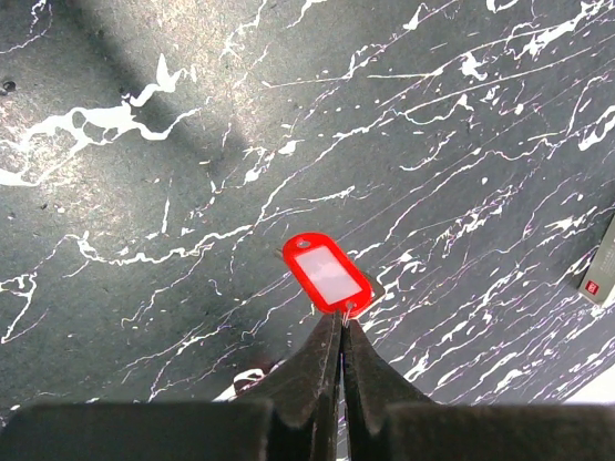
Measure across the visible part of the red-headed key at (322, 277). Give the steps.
Physical span ≈ 2.0 cm
Edge pixels: (305, 290), (349, 259)
Span in the image = √((349 - 305)² + (290 - 259)²) = 54 px
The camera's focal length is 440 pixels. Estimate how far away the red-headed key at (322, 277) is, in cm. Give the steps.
Depth = focal length · physical span / span in the image = 440 · 2.0 / 54 = 16.3 cm
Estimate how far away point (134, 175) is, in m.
0.18
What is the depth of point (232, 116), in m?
0.19
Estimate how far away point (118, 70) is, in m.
0.16
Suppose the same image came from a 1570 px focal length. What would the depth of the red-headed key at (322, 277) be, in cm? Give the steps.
Depth = focal length · physical span / span in the image = 1570 · 2.0 / 54 = 58.1 cm
